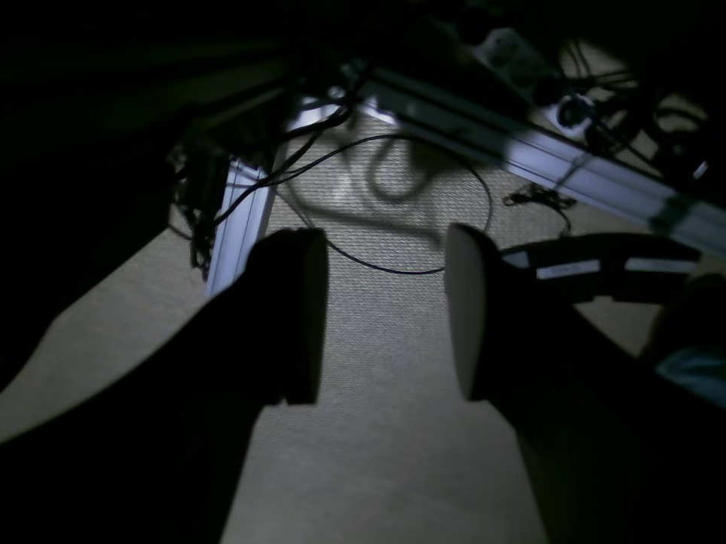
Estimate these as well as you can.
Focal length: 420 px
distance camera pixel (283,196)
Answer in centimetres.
67 cm

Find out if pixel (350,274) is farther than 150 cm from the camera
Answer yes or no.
no

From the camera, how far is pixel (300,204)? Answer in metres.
0.67 m

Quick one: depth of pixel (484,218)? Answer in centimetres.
64 cm

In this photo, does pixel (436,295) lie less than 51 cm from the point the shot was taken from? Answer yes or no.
no

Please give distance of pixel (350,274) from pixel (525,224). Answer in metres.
0.29 m

